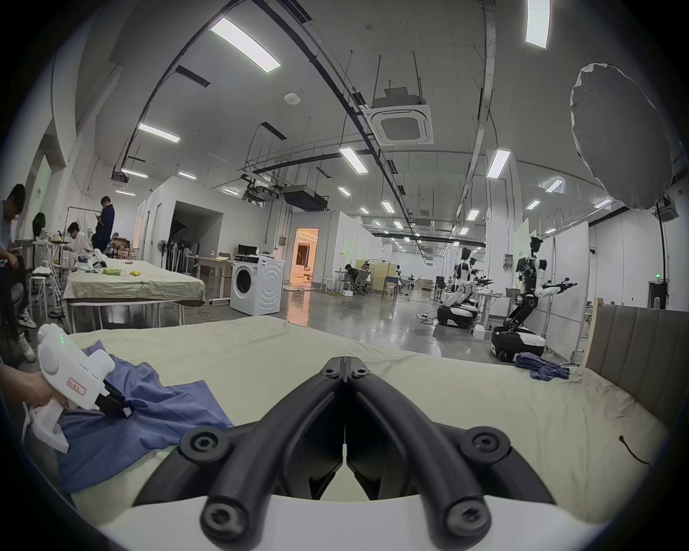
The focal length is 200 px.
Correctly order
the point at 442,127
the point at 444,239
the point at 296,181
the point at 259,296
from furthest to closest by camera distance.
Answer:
the point at 296,181
the point at 444,239
the point at 442,127
the point at 259,296

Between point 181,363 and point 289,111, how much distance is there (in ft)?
22.00

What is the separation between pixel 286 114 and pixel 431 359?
6.91 meters

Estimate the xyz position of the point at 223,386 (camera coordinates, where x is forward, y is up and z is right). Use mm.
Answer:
(414, -283, -308)

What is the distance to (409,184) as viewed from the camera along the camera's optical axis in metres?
7.77

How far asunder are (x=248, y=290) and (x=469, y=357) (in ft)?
10.07

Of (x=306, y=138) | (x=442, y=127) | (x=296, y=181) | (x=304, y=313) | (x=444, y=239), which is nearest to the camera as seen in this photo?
(x=304, y=313)

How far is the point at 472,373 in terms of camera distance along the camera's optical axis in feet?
2.16

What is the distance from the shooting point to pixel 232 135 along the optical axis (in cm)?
559.4

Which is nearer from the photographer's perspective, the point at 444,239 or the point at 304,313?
the point at 304,313

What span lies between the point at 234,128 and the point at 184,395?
800.1cm

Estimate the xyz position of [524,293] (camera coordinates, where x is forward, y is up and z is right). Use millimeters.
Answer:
(1894, -220, 2249)

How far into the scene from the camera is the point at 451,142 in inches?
196.49

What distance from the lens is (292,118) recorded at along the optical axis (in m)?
4.98

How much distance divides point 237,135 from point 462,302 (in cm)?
874.1

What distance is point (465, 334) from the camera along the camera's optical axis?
3.08 metres

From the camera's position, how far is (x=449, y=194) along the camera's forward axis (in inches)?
293.62

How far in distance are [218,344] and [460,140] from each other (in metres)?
7.30

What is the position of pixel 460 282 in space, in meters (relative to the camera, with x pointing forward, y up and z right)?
(3.650, -0.122, 2.314)

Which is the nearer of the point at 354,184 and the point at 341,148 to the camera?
the point at 341,148

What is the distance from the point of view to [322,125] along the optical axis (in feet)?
17.27

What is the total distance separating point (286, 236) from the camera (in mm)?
8428

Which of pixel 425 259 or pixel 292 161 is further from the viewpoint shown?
pixel 425 259
